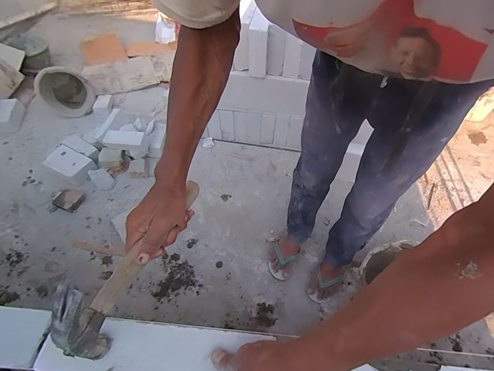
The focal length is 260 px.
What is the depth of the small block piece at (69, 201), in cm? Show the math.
Edge pixels: (52, 200), (84, 200)
Actual size ≈ 15.5 cm
Size in the image = 84 - 52 = 32 px
Depth = focal length * actual size / size in the image = 260 * 15.5 / 32 = 125.9 cm
